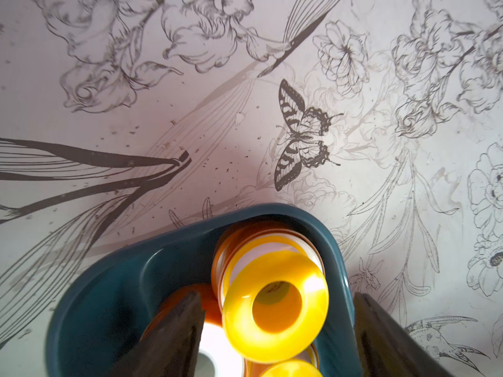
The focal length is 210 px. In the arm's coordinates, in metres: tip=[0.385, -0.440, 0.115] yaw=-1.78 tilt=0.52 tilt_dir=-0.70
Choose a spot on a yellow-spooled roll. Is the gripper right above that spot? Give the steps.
Yellow-spooled roll: pixel (288, 284)
Where the gripper would land: (273, 290)
Gap right in the picture: about 0.010 m
Gap up in the picture: about -0.002 m
Picture right, in the arm's axes = (cos(yaw), sin(yaw)) = (cos(-1.78), sin(-1.78)) = (-0.208, -0.978)
Picture up, in the arm's axes = (-sin(yaw), cos(yaw)) = (0.978, -0.208)
Move = gap right * picture right + gap up * picture up = 0.010 * (-0.208, -0.978) + (-0.002) * (0.978, -0.208) = (-0.004, -0.009) m
Target = tip + move = (0.385, -0.440) + (-0.004, -0.009) = (0.381, -0.449) m
Length of the move = sqrt((-0.004)^2 + (-0.009)^2) = 0.010 m
Lined up (within 0.02 m)? 0.010 < 0.02, so yes
